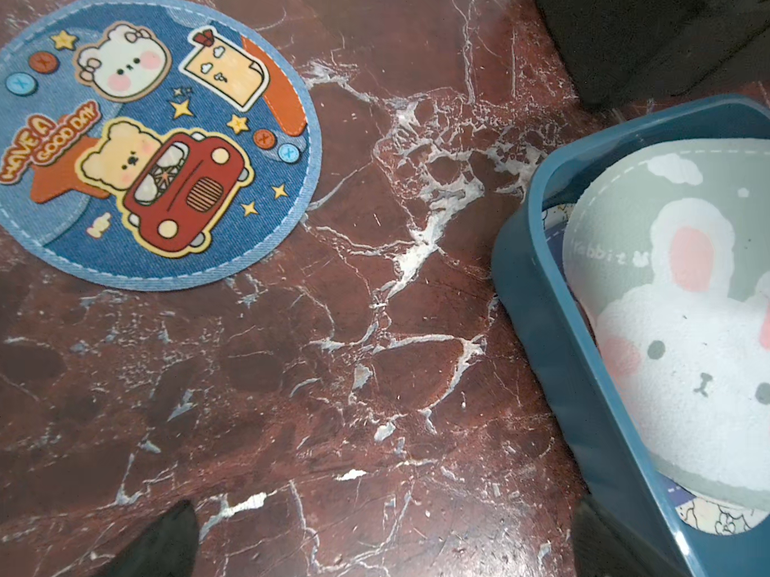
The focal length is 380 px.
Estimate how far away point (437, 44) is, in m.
0.298
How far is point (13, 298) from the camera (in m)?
0.183
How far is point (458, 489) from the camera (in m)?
0.217
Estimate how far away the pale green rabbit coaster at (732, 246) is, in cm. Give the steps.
Actual span ≈ 17.4 cm
Edges: (743, 140), (743, 505)
Span in pixels = 505 - 140 = 365 px
Distance = focal length * actual span / span in pixels = 380 * 17.4 / 365 = 18.1 cm
